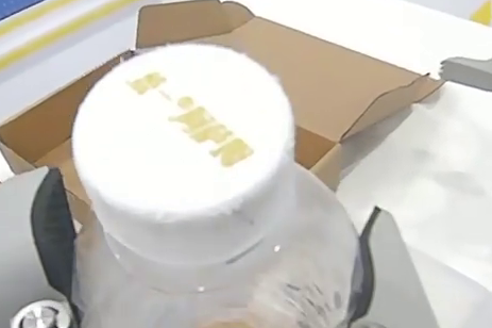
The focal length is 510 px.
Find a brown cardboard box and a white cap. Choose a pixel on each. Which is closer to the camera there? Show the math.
Brown cardboard box: pixel (337, 88), depth ≈ 63.4 cm
White cap: pixel (182, 144), depth ≈ 7.8 cm
Depths: 7.8 < 63.4
Answer: white cap
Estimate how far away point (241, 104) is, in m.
0.081
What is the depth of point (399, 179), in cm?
57.3
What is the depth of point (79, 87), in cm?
62.2
